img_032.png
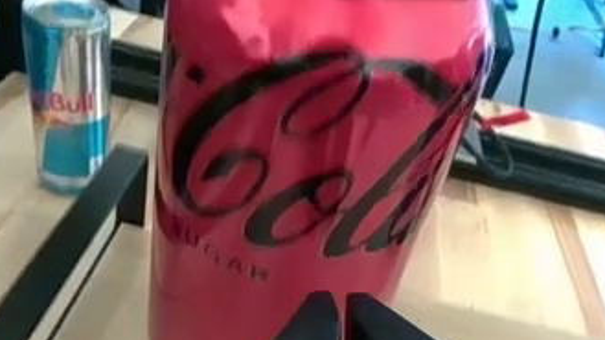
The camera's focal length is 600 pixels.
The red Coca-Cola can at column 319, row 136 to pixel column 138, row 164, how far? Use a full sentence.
From the red Coca-Cola can at column 319, row 136 to pixel column 138, row 164 it is 105 mm.
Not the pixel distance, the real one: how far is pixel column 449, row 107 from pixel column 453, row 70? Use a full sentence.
Going straight from pixel column 449, row 107 to pixel column 453, row 70 covers 7 mm.
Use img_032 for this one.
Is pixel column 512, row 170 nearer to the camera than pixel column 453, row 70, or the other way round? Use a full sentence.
Between pixel column 453, row 70 and pixel column 512, row 170, the one closer to the camera is pixel column 453, row 70.
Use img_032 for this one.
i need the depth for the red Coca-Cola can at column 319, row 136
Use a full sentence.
The red Coca-Cola can at column 319, row 136 lies at roughly 106 mm from the camera.
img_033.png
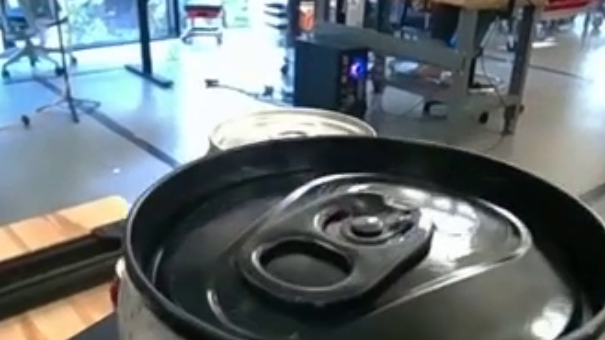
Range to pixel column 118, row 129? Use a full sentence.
Pixel column 118, row 129 appears at a camera distance of 3536 mm.
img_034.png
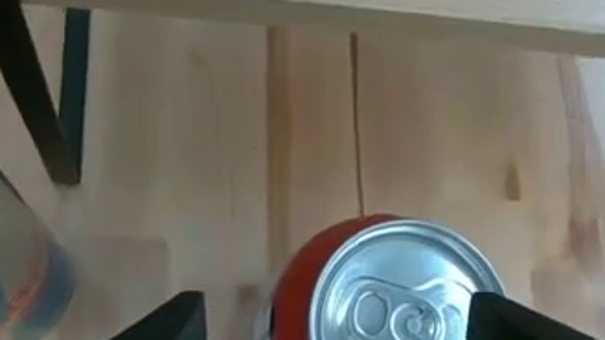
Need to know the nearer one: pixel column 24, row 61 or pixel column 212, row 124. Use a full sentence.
Comparing pixel column 24, row 61 and pixel column 212, row 124, the smaller distance from the camera belongs to pixel column 24, row 61.
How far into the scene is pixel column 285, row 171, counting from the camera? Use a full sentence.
The range from the camera to pixel column 285, row 171 is 285 mm.
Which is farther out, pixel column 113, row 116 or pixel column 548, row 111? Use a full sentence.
Out of pixel column 113, row 116 and pixel column 548, row 111, the one further from the camera is pixel column 548, row 111.
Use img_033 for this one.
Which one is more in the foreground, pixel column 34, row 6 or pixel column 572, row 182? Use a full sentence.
In the depth comparison of pixel column 34, row 6 and pixel column 572, row 182, the closer one is pixel column 572, row 182.
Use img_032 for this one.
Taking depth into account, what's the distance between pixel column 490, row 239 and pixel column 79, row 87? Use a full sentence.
The real-world distance between pixel column 490, row 239 and pixel column 79, row 87 is approximately 338 mm.
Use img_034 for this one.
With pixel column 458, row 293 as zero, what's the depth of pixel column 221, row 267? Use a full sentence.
Pixel column 221, row 267 sits deeper in the scene than pixel column 458, row 293, by 108 mm.
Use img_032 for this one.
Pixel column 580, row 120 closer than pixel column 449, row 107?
No
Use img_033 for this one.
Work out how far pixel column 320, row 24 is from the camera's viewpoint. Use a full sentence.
The picture puts pixel column 320, row 24 at a depth of 3660 mm.
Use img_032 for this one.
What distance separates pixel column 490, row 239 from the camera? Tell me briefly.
The depth of pixel column 490, row 239 is 496 mm.
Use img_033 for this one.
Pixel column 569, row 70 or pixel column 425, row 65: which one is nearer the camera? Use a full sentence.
Between pixel column 569, row 70 and pixel column 425, row 65, the one more in the foreground is pixel column 425, row 65.
